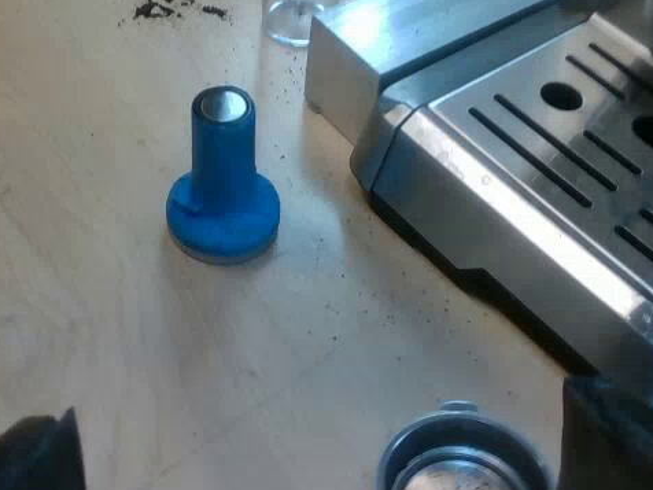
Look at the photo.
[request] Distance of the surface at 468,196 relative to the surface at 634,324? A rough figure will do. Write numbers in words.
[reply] Eight centimetres.
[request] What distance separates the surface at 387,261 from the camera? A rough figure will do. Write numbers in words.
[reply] Thirty-eight centimetres.
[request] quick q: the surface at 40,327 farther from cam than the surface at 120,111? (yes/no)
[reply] No.
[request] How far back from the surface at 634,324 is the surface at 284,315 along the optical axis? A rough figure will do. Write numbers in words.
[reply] Five centimetres.
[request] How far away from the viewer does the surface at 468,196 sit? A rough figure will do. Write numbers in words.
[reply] Thirty-five centimetres.
